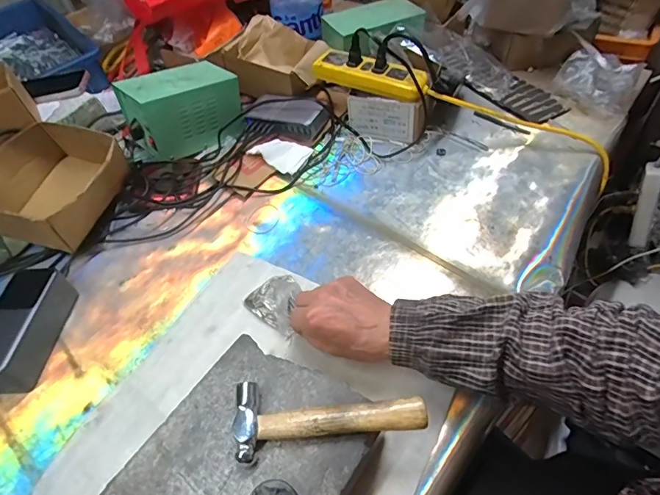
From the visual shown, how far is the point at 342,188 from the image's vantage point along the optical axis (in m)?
0.612

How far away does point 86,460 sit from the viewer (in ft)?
1.266

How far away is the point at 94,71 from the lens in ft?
2.606

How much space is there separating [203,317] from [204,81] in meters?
0.365

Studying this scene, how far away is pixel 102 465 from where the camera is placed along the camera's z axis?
1.253ft

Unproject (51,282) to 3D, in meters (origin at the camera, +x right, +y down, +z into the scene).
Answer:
(-0.318, 0.040, 0.475)

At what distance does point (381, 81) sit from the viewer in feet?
2.017

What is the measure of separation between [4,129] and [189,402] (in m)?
0.472

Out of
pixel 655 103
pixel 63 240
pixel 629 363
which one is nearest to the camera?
pixel 629 363

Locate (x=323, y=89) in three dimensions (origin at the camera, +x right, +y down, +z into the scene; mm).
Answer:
(-11, -280, 735)

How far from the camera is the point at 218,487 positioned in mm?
316

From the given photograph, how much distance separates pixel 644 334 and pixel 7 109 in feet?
2.424

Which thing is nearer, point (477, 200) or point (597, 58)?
point (477, 200)

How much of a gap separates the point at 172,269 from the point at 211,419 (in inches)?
9.34

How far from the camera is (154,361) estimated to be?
0.444 metres

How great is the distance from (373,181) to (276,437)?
395 mm

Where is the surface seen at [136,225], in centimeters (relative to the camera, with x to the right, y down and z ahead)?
(-26.9, -3.0, 57.7)

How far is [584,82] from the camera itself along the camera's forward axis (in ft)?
2.122

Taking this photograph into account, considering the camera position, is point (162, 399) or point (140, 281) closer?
point (162, 399)

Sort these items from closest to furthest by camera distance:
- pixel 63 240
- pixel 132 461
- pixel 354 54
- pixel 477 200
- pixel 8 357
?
pixel 132 461
pixel 8 357
pixel 63 240
pixel 477 200
pixel 354 54

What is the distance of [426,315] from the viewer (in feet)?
1.179

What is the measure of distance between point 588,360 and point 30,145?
26.98 inches

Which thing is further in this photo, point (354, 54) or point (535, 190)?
point (354, 54)
